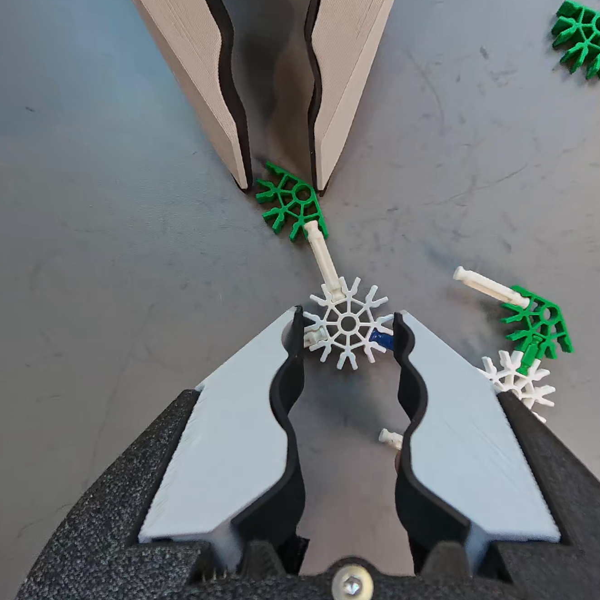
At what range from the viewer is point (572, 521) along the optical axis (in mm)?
53

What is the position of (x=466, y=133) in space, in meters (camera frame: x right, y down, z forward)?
(0.075, -0.072, 0.163)

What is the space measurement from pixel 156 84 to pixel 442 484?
0.184 metres

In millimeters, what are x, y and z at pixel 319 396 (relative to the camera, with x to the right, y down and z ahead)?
(10, 42, 154)

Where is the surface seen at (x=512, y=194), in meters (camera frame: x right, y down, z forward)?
(0.096, -0.046, 0.159)

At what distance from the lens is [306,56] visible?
0.563ft

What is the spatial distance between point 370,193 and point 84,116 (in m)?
0.119

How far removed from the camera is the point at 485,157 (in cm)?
16.1

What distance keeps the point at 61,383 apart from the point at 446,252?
170 millimetres

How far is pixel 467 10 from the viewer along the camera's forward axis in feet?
0.556

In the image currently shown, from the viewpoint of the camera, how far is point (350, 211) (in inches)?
6.41

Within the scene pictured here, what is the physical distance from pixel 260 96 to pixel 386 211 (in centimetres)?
7.0

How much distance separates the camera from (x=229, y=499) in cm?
6.6

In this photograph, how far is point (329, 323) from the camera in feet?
0.496

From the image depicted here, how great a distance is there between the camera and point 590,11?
159 mm

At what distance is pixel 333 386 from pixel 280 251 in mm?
62

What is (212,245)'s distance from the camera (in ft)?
0.541
